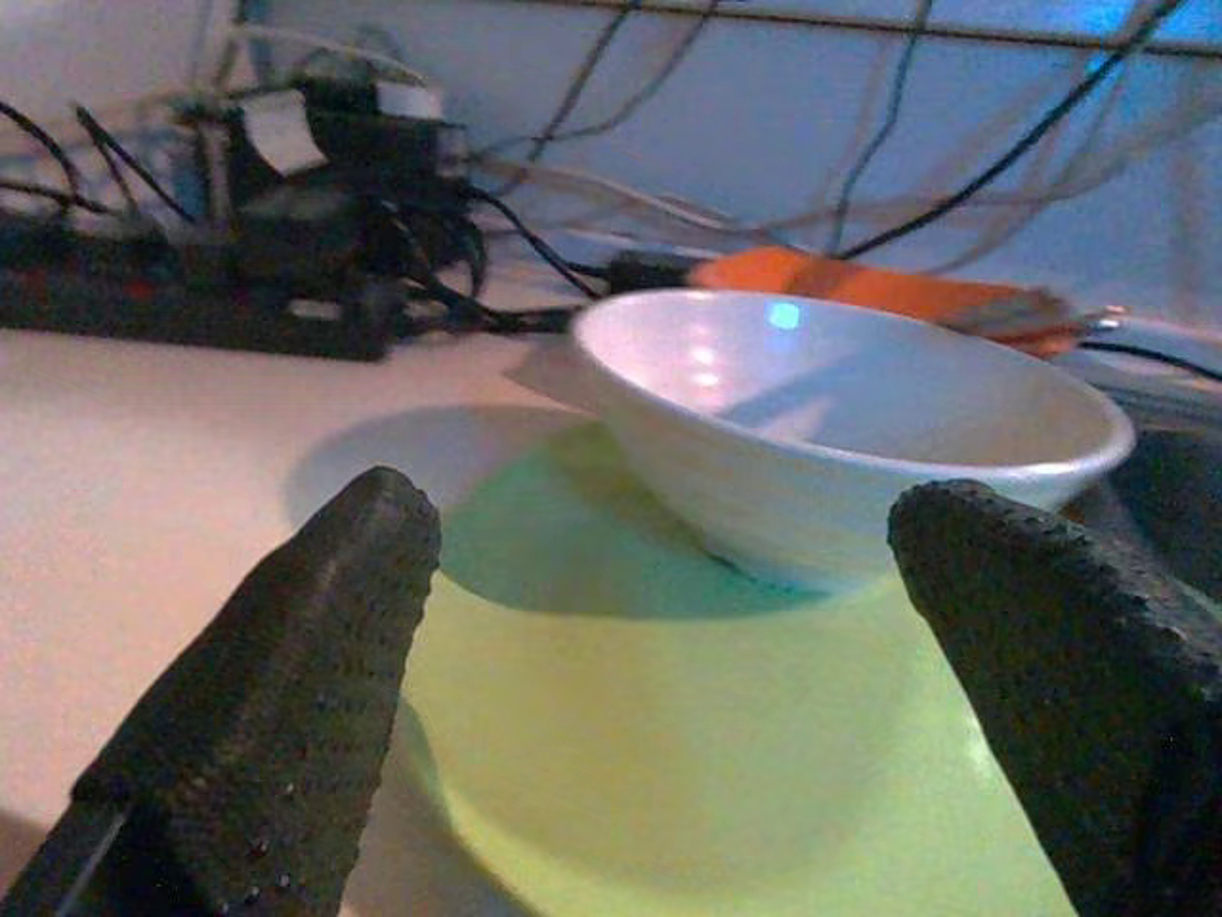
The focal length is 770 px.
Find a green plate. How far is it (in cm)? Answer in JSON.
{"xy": [663, 734], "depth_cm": 17.7}
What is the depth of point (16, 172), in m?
0.475
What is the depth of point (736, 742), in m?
0.178
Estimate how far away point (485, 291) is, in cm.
54.5
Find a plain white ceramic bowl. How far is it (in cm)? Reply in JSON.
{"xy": [778, 419], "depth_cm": 28.4}
